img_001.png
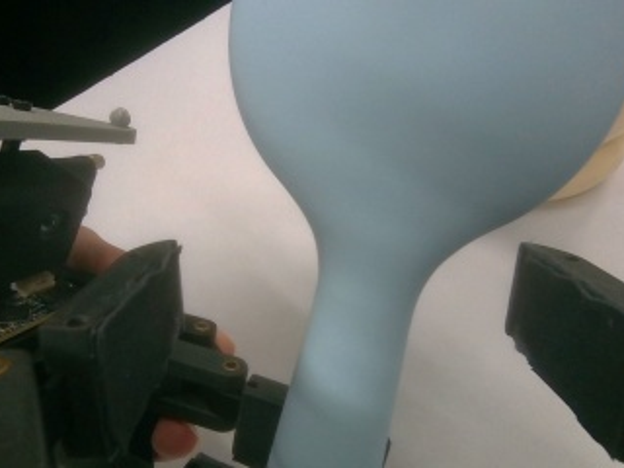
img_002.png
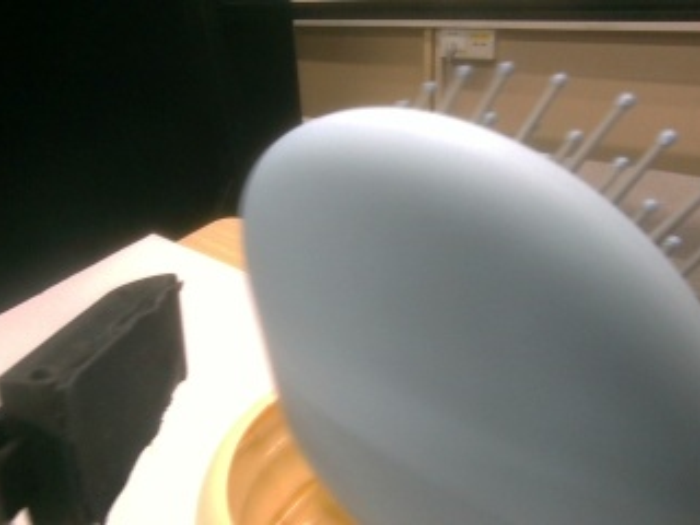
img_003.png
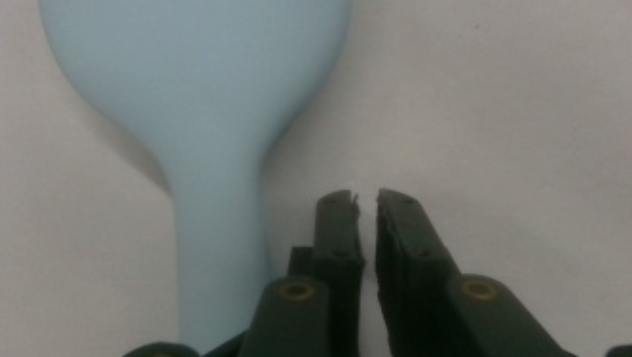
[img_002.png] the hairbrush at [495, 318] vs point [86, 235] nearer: the hairbrush at [495, 318]
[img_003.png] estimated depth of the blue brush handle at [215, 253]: 9.3 cm
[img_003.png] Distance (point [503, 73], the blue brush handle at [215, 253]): 10.2 cm
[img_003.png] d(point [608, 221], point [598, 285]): 2.0 cm
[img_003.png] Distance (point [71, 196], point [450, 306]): 11.3 cm
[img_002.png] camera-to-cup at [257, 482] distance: 17.9 cm
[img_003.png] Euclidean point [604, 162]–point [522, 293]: 4.8 cm
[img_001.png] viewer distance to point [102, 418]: 6.6 cm
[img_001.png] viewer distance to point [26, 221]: 11.1 cm
